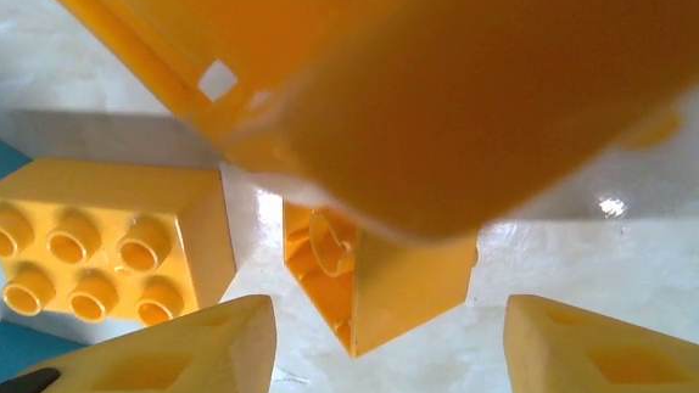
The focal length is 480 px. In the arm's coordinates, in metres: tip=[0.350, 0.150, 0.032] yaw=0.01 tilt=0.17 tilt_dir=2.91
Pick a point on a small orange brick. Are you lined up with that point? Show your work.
Small orange brick: pixel (387, 284)
Spot straight below the gripper: (390, 317)
Error right in the image: about 0.000 m
Error up in the image: about 0.012 m
Image right, in the arm's axes = (cos(yaw), sin(yaw)) = (cos(0.01), sin(0.01)) = (1.000, 0.010)
Image up, in the arm's axes = (-sin(yaw), cos(yaw)) = (-0.010, 1.000)
Move = error right * image right + error up * image up = 0.000 * (1.000, 0.010) + 0.012 * (-0.010, 1.000) = (0.000, 0.012) m
Goal = tip + move = (0.350, 0.150) + (0.000, 0.012) = (0.350, 0.162) m
Distance to move = sqrt(0.000^2 + 0.012^2) = 0.012 m
Lined up (within 0.02 m)? 0.012 < 0.02, so yes
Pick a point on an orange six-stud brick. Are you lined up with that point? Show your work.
Orange six-stud brick: pixel (108, 247)
Spot straight below the gripper: (390, 317)
Error right in the image: about -0.062 m
Error up in the image: about 0.008 m
Image right, in the arm's axes = (cos(yaw), sin(yaw)) = (cos(0.01), sin(0.01)) = (1.000, 0.010)
Image up, in the arm's axes = (-sin(yaw), cos(yaw)) = (-0.010, 1.000)
Move = error right * image right + error up * image up = -0.062 * (1.000, 0.010) + 0.008 * (-0.010, 1.000) = (-0.062, 0.007) m
Goal = tip + move = (0.350, 0.150) + (-0.062, 0.007) = (0.288, 0.157) m
Distance to move = sqrt((-0.062)^2 + 0.007^2) = 0.062 m
Lined up (within 0.02 m)? 0.062 >= 0.02, so no
